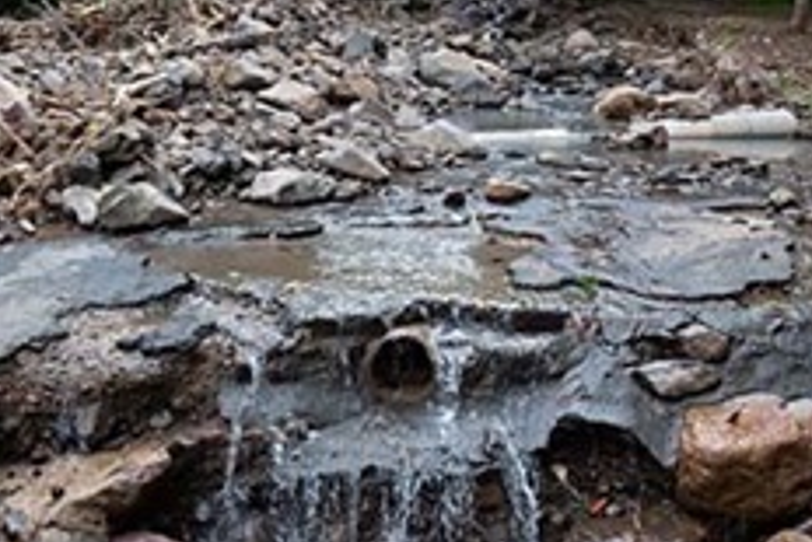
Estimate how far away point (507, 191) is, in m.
6.44
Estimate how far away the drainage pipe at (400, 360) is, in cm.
456.6
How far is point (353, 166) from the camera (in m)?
6.78
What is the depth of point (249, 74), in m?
7.89
